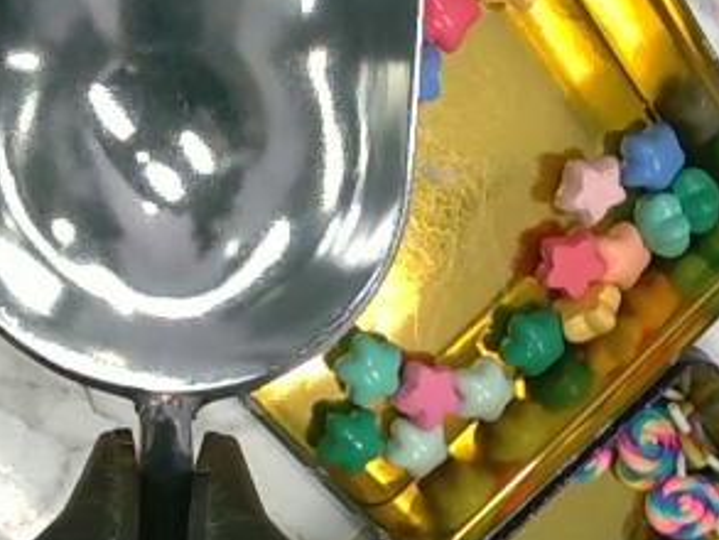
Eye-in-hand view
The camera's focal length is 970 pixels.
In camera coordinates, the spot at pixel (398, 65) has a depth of 11.6 centimetres.
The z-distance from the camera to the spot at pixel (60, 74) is 10.9 centimetres.
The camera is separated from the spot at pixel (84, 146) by 11.1 centimetres.
